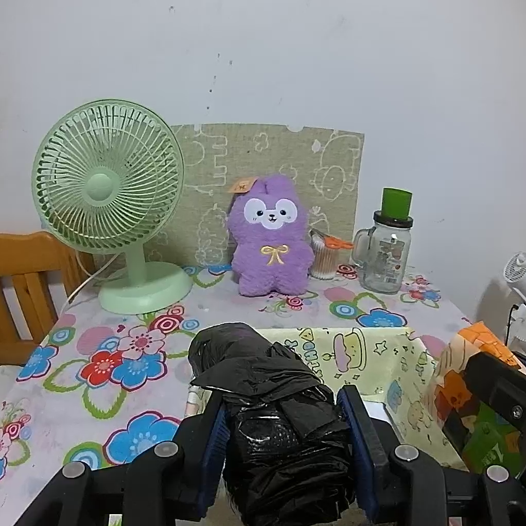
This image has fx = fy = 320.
width (the purple plush toy) (m) = 0.122
the purple plush toy located at (267, 219) / the black plastic bag located at (286, 475) distance (m) = 0.471
depth reading for the green lid (m) = 0.488
